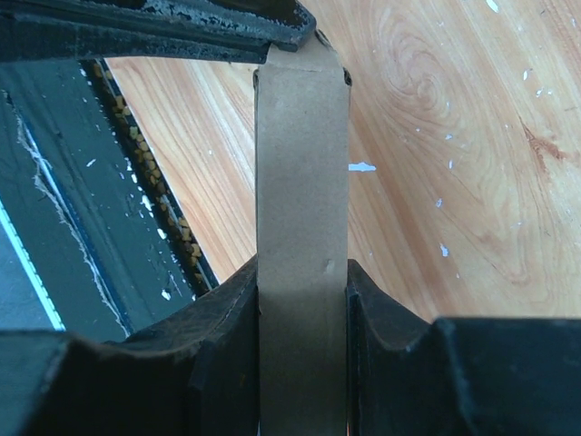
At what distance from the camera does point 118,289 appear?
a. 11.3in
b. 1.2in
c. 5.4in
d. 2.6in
a. 11.3in
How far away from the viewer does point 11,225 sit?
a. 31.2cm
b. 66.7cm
a. 31.2cm
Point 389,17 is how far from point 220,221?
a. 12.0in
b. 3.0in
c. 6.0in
c. 6.0in
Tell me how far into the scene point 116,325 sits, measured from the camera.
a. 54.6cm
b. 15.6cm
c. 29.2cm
c. 29.2cm
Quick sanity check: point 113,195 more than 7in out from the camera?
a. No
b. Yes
b. Yes
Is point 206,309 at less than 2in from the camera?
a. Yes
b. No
b. No
